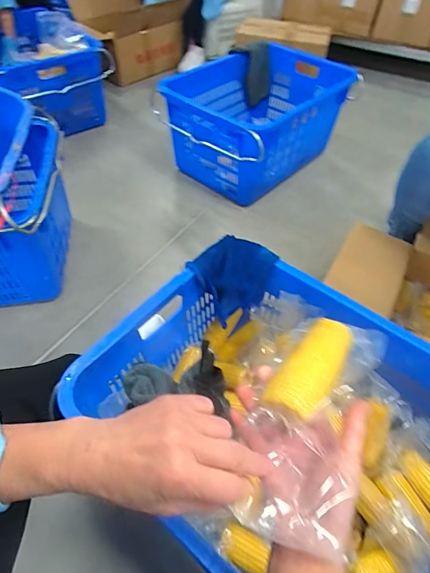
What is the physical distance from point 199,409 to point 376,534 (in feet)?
1.384

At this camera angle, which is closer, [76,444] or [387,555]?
[76,444]

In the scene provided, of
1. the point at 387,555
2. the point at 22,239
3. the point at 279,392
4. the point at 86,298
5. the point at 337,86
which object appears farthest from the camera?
the point at 337,86

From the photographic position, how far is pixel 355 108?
1.725 metres

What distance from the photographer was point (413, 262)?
84.1cm

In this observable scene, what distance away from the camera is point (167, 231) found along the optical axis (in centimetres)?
115.0

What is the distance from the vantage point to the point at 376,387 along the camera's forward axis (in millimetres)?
632

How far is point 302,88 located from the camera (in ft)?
4.636

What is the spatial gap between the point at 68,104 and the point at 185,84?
1.551 ft

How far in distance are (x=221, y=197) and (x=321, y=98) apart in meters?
0.439

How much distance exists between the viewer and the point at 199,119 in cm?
108.2

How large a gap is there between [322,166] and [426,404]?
966mm

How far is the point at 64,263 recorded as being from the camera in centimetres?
99.1

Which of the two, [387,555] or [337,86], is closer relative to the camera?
[387,555]

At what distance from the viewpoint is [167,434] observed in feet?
0.852

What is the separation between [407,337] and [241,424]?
14.72 inches

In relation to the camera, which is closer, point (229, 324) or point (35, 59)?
point (229, 324)

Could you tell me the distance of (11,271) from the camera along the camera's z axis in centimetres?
83.1

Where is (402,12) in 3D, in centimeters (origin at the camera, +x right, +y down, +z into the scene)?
(90.8, -132.6, 173.5)

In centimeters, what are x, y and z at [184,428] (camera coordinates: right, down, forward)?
(-2.3, 10.5, 26.6)

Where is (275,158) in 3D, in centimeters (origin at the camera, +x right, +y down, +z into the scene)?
(19.3, -41.0, 114.8)

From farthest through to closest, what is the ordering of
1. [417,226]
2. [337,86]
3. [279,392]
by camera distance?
[337,86]
[417,226]
[279,392]

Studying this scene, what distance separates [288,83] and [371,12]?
0.886m
